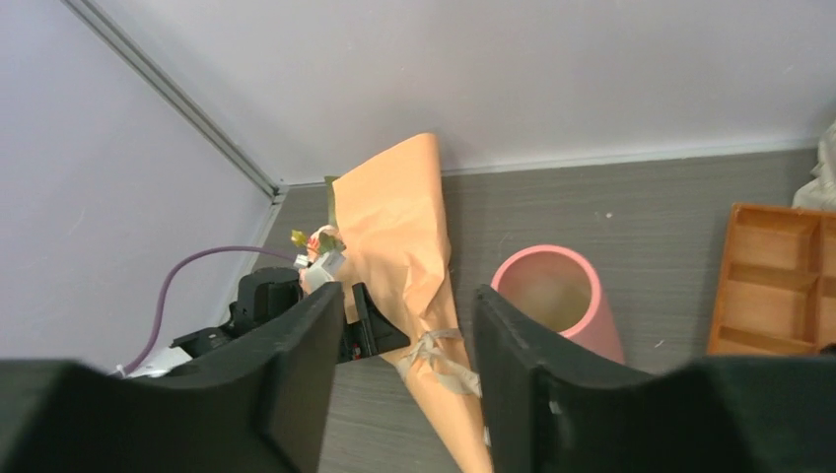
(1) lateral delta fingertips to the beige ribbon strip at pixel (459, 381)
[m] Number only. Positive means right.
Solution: 0.065
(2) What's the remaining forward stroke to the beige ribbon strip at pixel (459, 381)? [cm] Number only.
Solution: 13.3
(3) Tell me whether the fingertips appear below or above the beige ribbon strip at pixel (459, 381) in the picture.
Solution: above
